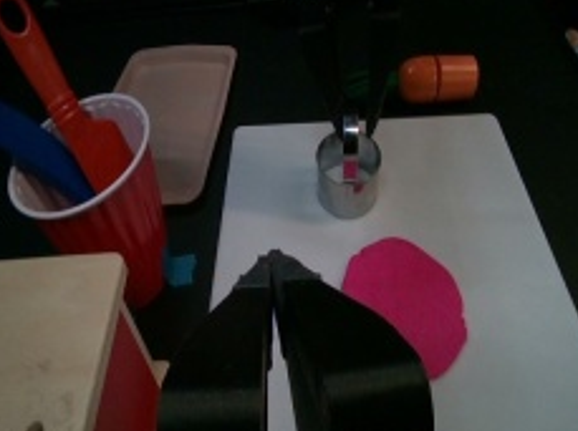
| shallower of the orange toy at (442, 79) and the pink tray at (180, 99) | The orange toy. |
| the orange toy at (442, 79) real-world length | 0.072 m. |
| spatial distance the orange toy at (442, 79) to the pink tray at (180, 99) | 0.276 m. |
